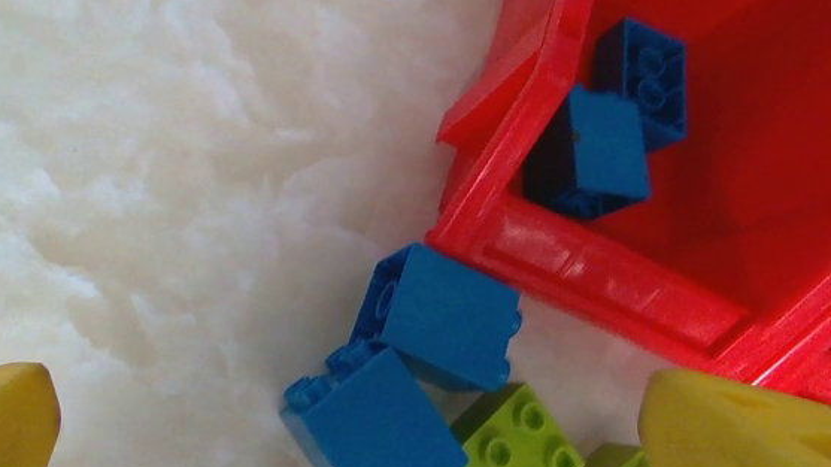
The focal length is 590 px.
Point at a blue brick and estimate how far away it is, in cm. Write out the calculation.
Location: (451, 320)
Opposite edges: (368, 285), (504, 351)
Apparent size = √((504 − 368)² + (351 − 285)²) = 151 px
True size ≈ 4.8 cm
Distance from the camera = focal length × true size / apparent size = 590 × 4.8 / 151 = 18.8 cm
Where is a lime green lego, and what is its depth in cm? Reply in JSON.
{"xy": [524, 461], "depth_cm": 17.6}
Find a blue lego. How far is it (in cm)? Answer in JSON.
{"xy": [378, 442], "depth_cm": 15.5}
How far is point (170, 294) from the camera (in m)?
0.181
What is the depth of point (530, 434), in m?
0.180
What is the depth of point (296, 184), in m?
0.206
